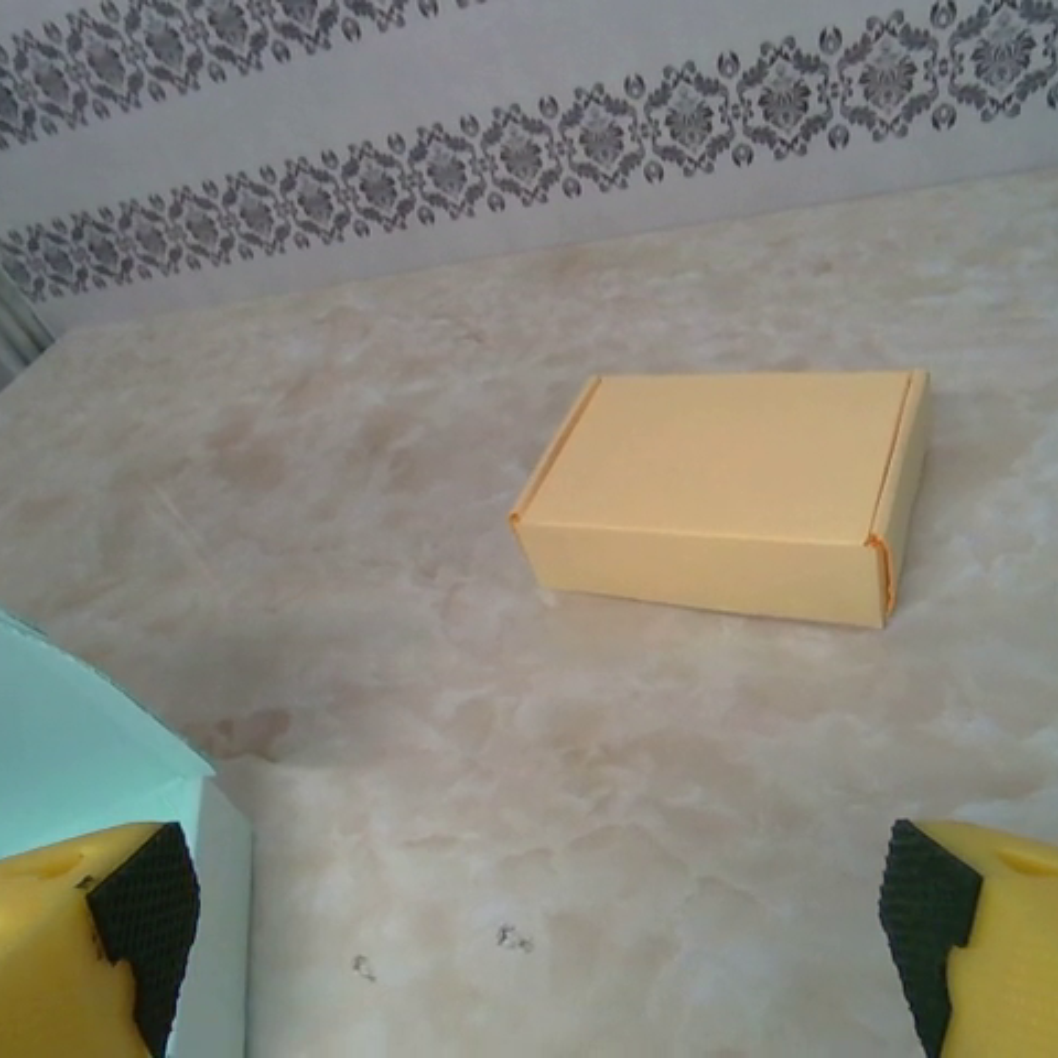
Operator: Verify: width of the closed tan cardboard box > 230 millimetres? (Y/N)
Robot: N
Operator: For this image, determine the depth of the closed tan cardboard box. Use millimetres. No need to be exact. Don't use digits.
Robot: three hundred thirty-four millimetres
